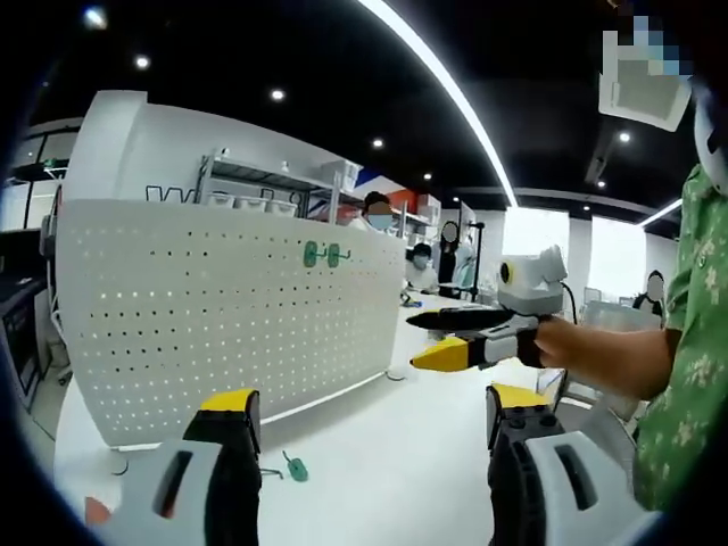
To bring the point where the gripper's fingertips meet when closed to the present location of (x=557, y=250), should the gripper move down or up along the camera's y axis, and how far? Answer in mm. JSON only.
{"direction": "up", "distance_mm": 80}

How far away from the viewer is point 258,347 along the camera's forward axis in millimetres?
348

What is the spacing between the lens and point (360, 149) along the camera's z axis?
3.611 meters

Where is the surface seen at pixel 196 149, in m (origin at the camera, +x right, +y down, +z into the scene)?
(-1.877, -1.401, 1.813)

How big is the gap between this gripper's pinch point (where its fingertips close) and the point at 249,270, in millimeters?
270

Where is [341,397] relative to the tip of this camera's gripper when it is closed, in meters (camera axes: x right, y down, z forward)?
(-0.061, 0.219, 0.376)

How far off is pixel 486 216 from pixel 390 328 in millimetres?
5914

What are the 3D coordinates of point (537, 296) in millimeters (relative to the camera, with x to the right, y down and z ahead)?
(169, 17, 200)

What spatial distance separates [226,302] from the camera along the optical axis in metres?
0.300

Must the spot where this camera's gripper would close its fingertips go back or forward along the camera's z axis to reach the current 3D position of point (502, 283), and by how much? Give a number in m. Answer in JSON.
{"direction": "forward", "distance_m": 0.133}

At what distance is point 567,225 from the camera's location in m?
4.140

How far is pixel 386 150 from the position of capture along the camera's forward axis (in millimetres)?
3682

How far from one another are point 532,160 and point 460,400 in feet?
13.556

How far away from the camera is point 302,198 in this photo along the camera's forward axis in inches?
119.22

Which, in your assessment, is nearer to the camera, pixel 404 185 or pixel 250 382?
pixel 250 382

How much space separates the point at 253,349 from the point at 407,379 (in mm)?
435

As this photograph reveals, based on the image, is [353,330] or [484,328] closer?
[484,328]

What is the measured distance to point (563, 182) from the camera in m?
3.224

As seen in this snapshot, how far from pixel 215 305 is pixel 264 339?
0.102 metres

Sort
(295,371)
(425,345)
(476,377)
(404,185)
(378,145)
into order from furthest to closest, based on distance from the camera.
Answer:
(404,185) → (378,145) → (425,345) → (476,377) → (295,371)

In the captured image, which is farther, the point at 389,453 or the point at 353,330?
the point at 353,330

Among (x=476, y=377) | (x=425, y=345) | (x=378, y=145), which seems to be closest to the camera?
(x=476, y=377)

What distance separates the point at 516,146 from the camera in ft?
8.811

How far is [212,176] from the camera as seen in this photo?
2008mm

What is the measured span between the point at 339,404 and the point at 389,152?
13.526 feet

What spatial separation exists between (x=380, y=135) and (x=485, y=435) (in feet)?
12.319

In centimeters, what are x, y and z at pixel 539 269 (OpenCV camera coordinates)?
(17.4, -1.0, 20.2)
